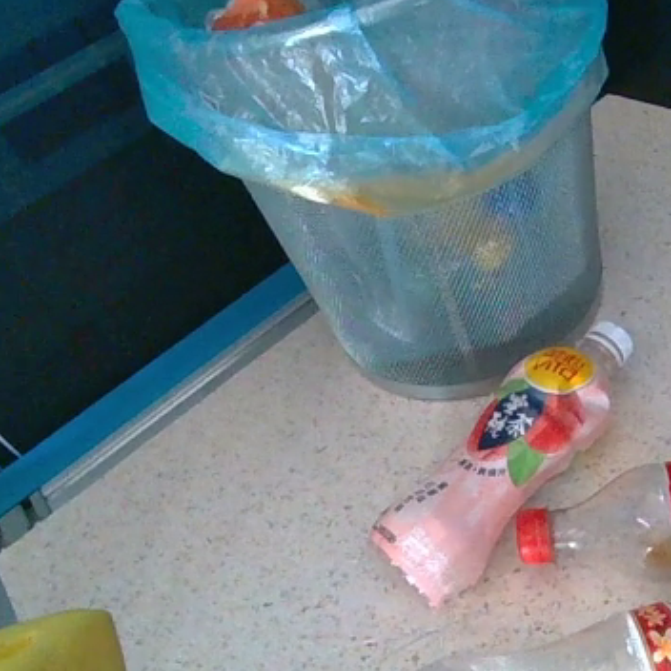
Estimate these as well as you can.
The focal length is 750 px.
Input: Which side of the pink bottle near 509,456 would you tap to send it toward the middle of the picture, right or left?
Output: Right.
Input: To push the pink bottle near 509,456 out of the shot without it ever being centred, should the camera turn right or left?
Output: Left.
